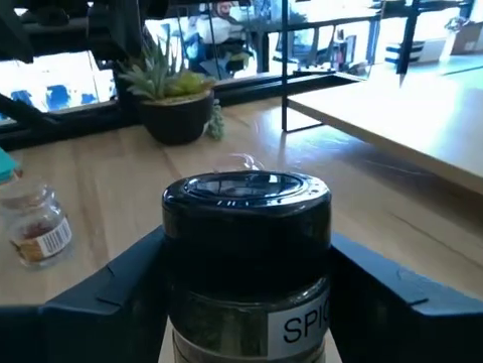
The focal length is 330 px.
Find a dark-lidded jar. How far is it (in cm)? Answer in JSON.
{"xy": [248, 264], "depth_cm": 7.0}
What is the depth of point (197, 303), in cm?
7.5
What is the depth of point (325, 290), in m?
0.078
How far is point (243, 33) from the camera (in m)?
2.801
